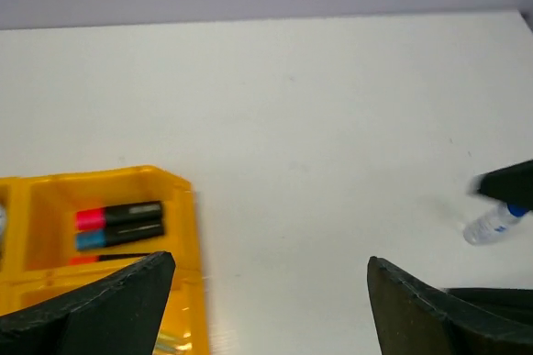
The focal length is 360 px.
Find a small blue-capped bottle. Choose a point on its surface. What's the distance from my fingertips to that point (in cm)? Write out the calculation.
Where the fingertips would meet: at (267, 262), depth ≈ 14.9 cm
Small blue-capped bottle: at (494, 223), depth ≈ 46.2 cm
Forward = object depth - fingertip depth = 46.2 - 14.9 = 31.3 cm
Right of the fingertips ≈ 27.9 cm
Down from the fingertips ≈ -1.6 cm
Total distance = sqrt(forward^2 + right^2 + down^2) = sqrt(31.3^2 + 27.9^2 + (-1.6)^2) = 42.0 cm
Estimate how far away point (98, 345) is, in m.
0.093
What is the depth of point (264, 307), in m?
0.443
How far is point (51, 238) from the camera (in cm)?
41.7
